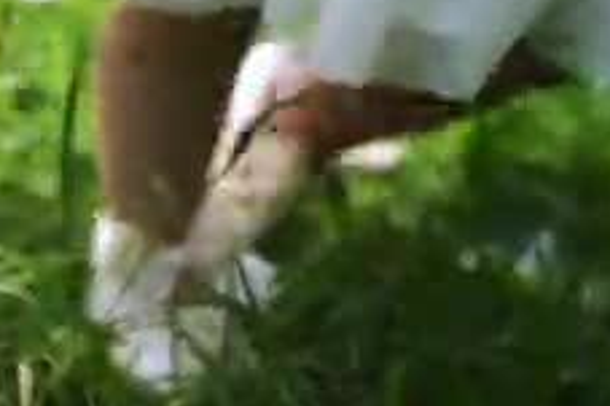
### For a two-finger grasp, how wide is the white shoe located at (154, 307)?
I'd say 0.2 ft.

